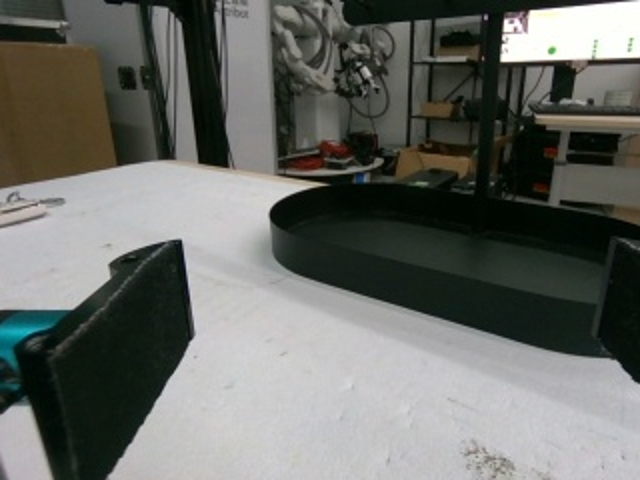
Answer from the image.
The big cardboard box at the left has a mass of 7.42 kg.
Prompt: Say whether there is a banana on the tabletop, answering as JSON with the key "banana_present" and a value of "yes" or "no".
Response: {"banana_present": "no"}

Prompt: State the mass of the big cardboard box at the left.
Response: 7.42 kg

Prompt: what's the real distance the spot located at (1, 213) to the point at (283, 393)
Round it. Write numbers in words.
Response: thirty-nine centimetres

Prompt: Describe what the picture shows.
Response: A gripper's two dark fingers reach over a white tabletop holding a shallow oval tray, with a cluttered workshop containing shelves, a cardboard box and robotic equipment behind it.

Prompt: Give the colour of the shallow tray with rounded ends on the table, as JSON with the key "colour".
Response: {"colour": "black"}

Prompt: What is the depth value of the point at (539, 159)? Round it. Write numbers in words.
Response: two hundred forty-eight centimetres

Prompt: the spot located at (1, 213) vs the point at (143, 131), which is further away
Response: the point at (143, 131)

